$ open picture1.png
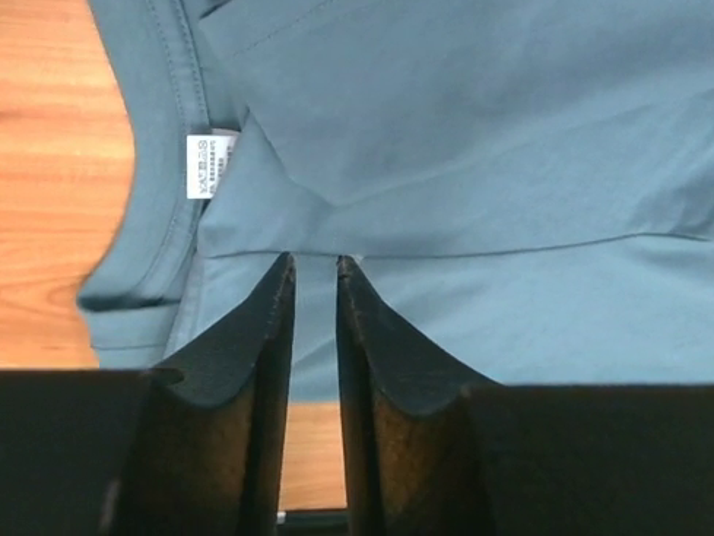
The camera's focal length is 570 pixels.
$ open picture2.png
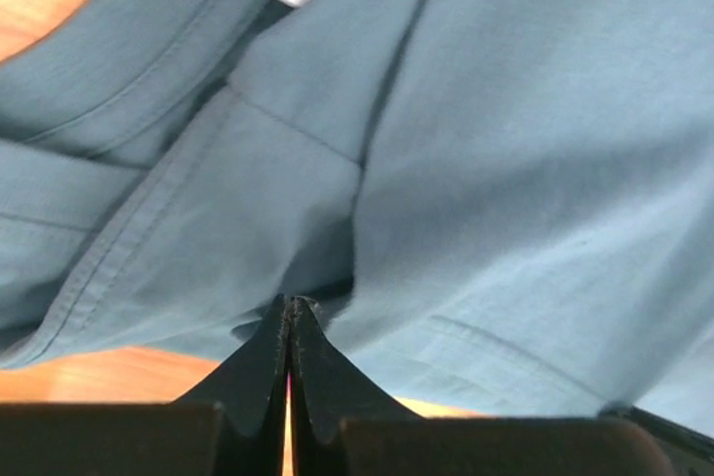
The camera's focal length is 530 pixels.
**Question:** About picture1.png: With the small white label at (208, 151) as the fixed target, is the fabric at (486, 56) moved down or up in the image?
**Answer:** down

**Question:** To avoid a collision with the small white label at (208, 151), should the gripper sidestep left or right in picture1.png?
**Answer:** right

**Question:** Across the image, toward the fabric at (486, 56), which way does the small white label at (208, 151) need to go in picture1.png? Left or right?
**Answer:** right

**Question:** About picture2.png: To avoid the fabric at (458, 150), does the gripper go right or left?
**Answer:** left

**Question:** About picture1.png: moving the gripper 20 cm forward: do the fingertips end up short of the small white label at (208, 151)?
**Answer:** no

